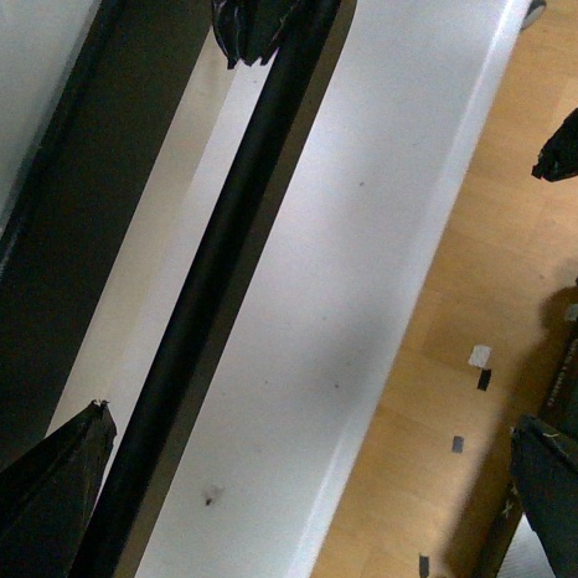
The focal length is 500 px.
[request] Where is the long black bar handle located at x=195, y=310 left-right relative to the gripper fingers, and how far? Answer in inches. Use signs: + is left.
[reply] 0.8
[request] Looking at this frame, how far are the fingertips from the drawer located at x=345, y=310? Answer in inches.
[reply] 5.9
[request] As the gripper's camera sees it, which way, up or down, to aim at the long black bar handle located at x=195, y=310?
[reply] up
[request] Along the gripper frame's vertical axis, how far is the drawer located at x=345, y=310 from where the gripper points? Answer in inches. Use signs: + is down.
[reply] 2.2
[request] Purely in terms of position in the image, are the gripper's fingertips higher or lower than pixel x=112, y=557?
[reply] higher
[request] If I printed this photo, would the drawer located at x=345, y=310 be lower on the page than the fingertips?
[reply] no
